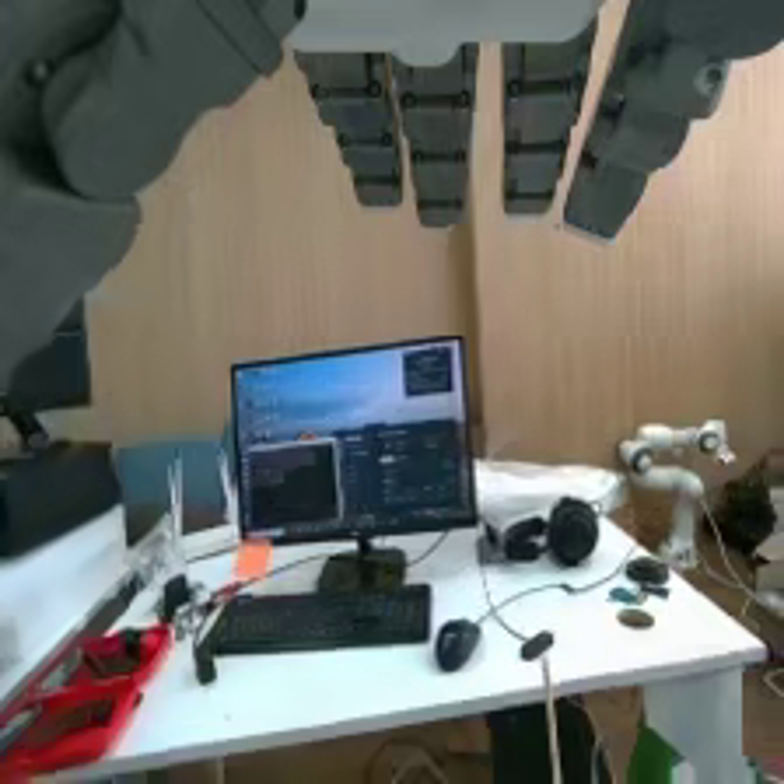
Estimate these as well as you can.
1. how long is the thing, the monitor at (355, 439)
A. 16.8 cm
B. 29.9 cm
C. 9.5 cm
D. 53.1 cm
D
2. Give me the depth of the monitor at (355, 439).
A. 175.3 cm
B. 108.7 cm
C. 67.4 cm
B
